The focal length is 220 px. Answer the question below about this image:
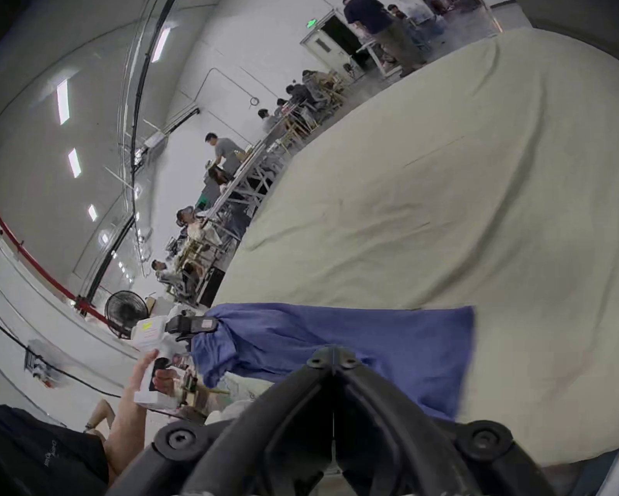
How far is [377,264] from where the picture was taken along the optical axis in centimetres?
38.4

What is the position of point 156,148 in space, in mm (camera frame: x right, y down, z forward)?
(-4682, -2969, 5208)

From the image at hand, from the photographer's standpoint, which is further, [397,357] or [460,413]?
[397,357]

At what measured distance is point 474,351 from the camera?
0.184 metres

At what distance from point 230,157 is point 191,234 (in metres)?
1.167

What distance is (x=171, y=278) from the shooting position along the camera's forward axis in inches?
147.36

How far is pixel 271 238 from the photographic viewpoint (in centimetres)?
89.8

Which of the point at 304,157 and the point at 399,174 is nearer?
the point at 399,174

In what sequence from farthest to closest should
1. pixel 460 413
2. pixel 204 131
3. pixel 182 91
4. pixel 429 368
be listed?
pixel 204 131
pixel 182 91
pixel 429 368
pixel 460 413

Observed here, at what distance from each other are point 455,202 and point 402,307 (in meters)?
0.200

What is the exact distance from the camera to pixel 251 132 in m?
7.949

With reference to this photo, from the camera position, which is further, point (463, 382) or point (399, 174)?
point (399, 174)

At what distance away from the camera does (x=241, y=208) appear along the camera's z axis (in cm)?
276.6

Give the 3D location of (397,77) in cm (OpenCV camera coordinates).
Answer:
(135.1, -279.0, 267.8)

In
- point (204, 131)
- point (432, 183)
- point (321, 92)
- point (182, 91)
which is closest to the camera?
point (432, 183)

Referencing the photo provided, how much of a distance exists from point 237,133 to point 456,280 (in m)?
9.770

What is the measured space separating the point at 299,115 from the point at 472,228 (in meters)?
5.294

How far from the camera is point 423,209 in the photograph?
363mm

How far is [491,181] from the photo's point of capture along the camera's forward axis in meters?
0.266

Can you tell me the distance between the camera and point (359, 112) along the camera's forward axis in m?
1.044

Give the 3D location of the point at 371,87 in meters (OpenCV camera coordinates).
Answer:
(1.118, -3.098, 3.396)

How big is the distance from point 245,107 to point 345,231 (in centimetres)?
870.5

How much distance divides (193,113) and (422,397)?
33.678 feet
